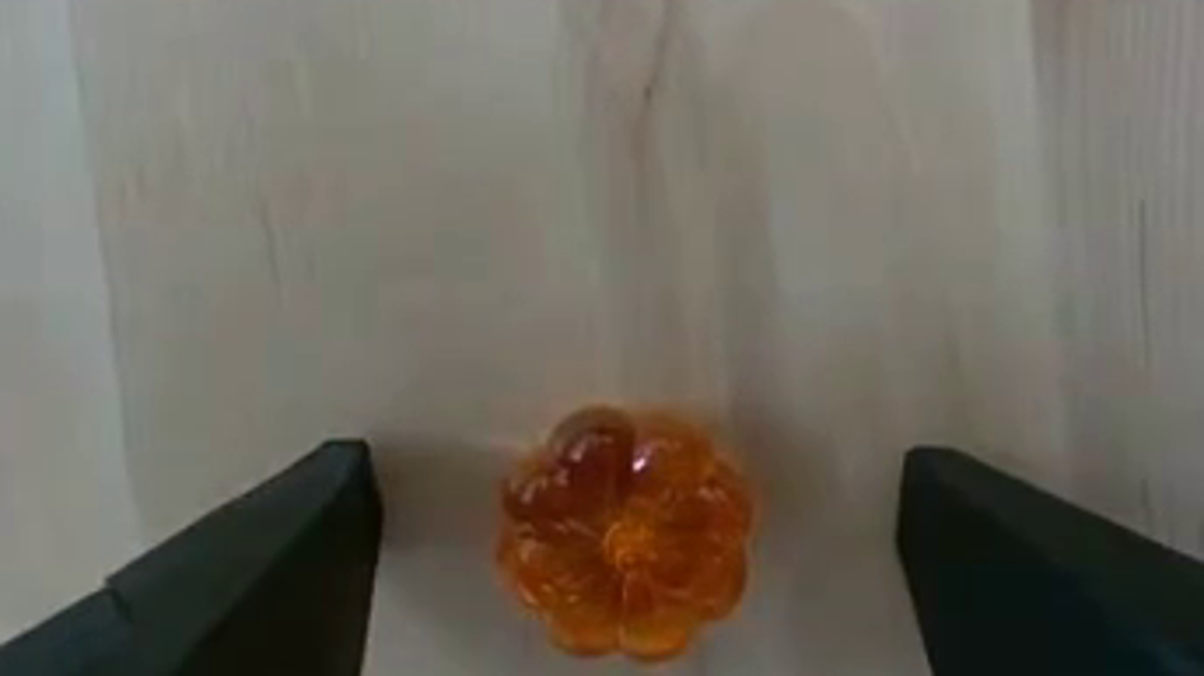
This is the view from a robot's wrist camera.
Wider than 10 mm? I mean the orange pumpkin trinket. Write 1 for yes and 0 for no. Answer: 1
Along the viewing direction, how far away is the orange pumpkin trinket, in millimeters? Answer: That's 100 mm.
